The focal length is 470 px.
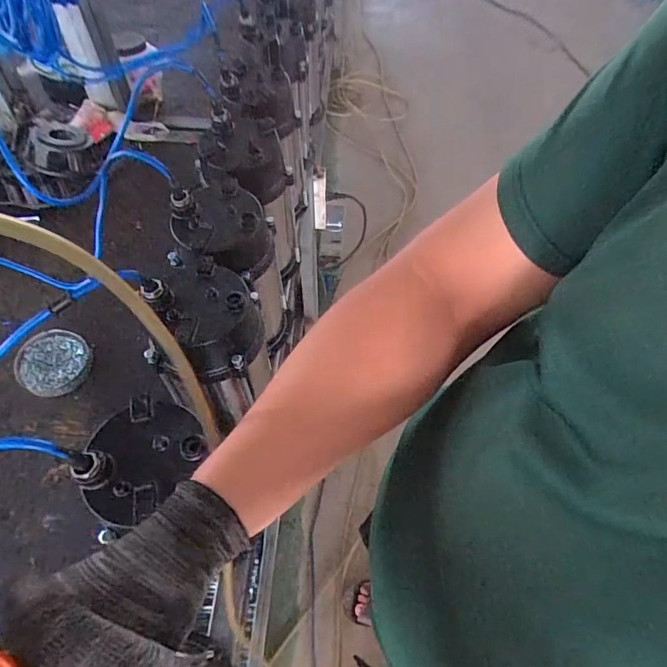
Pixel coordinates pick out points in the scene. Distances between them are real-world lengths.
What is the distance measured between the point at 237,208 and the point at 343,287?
1283 millimetres

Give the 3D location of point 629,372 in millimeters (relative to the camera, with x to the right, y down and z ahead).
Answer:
(137, 18, 220)

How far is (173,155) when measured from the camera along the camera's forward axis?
1.091 meters

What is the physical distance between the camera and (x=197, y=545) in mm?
282

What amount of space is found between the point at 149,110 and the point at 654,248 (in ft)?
4.128

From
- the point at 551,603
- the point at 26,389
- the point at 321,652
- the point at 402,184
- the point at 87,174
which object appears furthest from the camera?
the point at 402,184

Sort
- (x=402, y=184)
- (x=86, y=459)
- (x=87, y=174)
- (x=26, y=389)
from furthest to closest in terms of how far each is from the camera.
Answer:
(x=402, y=184) → (x=87, y=174) → (x=26, y=389) → (x=86, y=459)

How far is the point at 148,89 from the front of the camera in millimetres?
1126

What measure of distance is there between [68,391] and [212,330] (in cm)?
36.3

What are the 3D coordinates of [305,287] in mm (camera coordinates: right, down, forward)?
(-87, -144, 1490)

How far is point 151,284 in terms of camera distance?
0.476m

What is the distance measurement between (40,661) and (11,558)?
524mm

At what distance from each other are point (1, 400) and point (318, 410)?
0.616 m

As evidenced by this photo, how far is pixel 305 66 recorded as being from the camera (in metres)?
0.855

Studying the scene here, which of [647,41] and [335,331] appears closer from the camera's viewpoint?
[647,41]

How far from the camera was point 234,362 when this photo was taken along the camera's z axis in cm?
50.9

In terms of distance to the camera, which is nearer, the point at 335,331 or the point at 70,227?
the point at 335,331

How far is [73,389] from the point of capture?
0.712m

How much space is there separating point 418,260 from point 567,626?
23.1 cm

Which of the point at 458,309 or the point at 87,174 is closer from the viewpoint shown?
the point at 458,309

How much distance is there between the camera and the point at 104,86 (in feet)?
2.983

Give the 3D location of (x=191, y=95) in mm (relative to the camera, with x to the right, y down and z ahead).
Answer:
(-325, -547, 1089)

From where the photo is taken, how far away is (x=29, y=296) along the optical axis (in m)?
0.831
